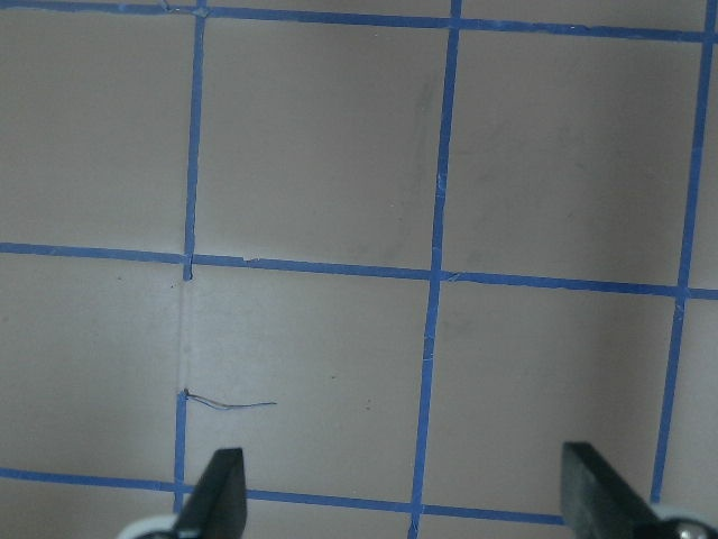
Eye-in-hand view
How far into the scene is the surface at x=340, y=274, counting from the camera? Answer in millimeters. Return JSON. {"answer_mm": 515}
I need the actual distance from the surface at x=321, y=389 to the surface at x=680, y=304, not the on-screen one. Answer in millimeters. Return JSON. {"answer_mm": 360}
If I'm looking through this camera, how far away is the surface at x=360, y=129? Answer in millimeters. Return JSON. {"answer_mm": 503}
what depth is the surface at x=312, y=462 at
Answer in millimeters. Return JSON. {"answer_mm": 532}
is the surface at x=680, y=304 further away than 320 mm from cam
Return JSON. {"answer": true}
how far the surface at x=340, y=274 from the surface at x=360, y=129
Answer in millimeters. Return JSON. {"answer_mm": 142}
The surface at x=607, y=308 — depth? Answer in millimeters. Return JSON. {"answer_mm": 507}
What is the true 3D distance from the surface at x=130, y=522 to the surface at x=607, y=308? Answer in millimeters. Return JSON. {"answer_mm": 533}
